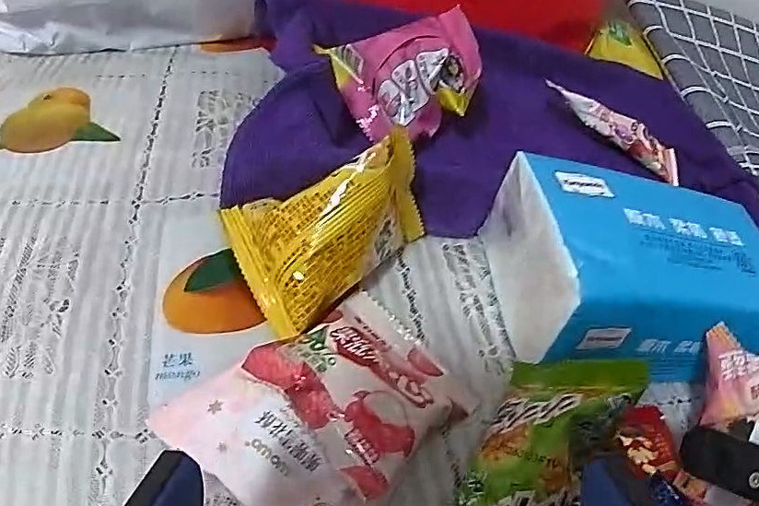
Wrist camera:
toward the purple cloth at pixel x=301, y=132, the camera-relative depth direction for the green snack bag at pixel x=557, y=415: farther
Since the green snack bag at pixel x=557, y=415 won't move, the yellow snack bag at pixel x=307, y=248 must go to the right in the image to meet it.
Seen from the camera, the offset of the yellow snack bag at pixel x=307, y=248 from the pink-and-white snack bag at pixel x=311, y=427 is 0.6 cm left, 5.9 cm up and 3.6 cm forward.
